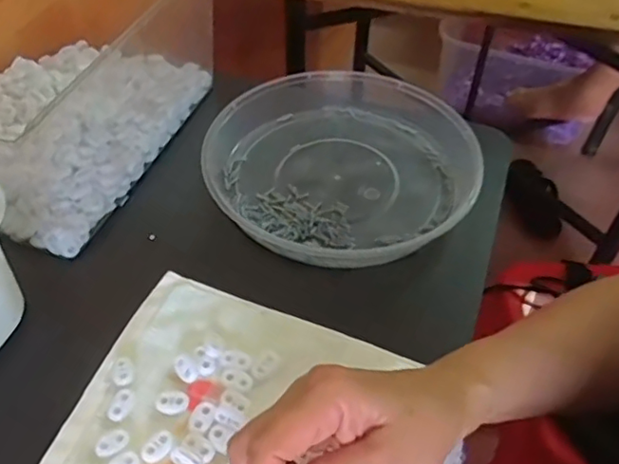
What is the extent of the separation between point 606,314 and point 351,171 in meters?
0.243

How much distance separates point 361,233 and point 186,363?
182mm

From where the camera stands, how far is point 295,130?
0.588 meters

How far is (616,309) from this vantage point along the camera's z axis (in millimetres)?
389

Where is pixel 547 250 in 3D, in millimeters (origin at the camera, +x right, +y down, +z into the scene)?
(611, 46, 1584)

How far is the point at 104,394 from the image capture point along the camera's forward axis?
0.390 m

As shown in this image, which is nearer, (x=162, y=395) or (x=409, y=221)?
(x=162, y=395)

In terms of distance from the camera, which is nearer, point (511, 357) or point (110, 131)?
point (511, 357)

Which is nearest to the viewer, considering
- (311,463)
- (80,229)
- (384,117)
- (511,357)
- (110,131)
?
(311,463)

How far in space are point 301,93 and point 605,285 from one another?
1.075 ft

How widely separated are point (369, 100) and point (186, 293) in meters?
0.288

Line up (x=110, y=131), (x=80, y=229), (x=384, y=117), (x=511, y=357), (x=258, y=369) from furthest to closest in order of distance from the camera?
(x=384, y=117)
(x=110, y=131)
(x=80, y=229)
(x=258, y=369)
(x=511, y=357)

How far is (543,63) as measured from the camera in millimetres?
1740

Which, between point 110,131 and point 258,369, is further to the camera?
point 110,131

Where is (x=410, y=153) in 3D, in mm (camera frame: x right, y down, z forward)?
(95, -76, 569)

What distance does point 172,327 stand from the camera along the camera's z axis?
1.387 feet

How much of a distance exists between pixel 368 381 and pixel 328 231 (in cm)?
20.8

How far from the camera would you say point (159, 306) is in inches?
17.02

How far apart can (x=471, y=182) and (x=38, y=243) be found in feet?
1.209

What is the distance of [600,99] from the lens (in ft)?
5.123

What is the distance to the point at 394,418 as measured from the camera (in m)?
0.285

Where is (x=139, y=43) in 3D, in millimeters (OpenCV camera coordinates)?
(-191, -211, 627)

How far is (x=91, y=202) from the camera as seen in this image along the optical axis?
48.3cm
